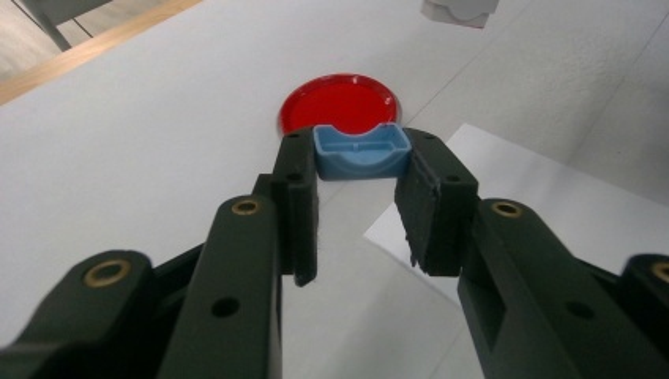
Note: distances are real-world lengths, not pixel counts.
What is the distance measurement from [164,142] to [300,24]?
0.173 metres

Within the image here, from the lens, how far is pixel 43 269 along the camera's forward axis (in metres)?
0.190

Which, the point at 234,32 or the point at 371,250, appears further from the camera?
the point at 234,32

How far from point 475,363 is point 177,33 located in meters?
0.371

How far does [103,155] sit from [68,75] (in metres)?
0.138

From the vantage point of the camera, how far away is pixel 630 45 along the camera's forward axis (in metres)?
0.253

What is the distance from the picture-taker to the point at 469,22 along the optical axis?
0.130 m

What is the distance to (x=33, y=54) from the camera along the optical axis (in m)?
1.684

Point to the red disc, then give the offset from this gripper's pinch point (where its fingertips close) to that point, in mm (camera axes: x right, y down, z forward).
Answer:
[340, 103], offset (-1, -53, 120)

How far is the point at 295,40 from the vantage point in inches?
12.09

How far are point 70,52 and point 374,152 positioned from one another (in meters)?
0.458

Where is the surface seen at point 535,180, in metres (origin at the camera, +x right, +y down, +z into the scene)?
(0.112, -0.005, 0.189)

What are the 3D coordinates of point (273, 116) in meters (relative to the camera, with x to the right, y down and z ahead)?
(-0.044, -0.053, 0.247)

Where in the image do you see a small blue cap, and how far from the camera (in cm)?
(360, 152), 8.6 cm

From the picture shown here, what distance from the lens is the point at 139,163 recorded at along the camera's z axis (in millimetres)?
233

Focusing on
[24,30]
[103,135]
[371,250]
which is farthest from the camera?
[24,30]

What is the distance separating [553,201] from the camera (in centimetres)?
18.0

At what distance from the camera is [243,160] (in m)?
0.224

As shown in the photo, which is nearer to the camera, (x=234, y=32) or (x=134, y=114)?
(x=134, y=114)
